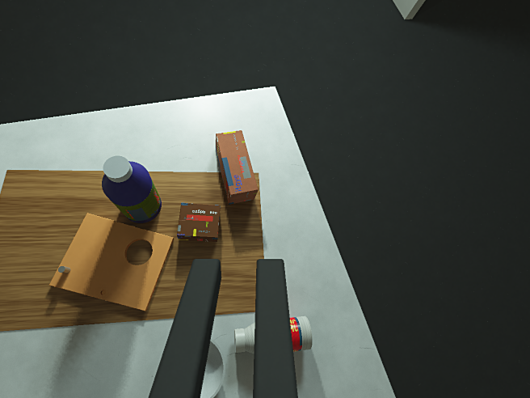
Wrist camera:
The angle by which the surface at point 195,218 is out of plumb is 90 deg.
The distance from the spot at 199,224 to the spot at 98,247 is 15.5 centimeters.
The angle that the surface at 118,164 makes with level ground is 0 deg.
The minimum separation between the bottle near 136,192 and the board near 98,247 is 0.8 centimeters.
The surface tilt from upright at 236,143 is 90 deg.
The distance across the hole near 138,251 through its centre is 4.1 centimeters.
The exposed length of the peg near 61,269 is 1.8 centimeters.
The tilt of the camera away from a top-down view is 22 deg.
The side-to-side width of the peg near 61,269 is 0.9 centimeters.
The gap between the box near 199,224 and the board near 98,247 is 0.8 centimeters.
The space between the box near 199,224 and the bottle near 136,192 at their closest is 3.5 centimeters.
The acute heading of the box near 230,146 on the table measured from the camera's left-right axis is 75 deg.
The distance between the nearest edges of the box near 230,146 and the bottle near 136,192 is 11.0 centimeters.
